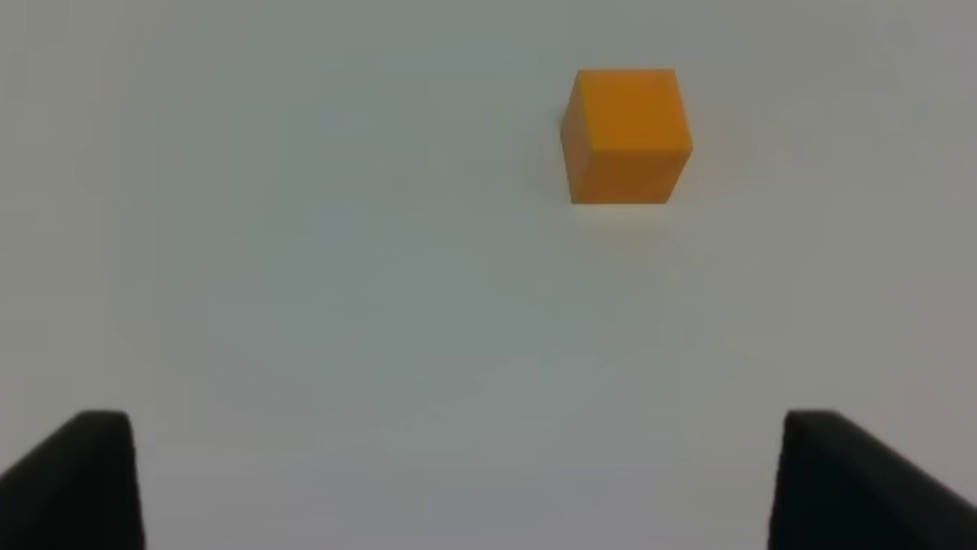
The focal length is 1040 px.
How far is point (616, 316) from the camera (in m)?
0.39
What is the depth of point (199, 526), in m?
0.33
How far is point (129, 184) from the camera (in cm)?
40.3
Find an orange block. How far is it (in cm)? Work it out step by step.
Location: (626, 136)
Edges: (627, 69), (627, 204)
Apparent size = 204 - 69 = 135 px
Real size ≈ 5.4 cm
Depth = focal length × real size / apparent size = 1040 × 5.4 / 135 = 41.6 cm
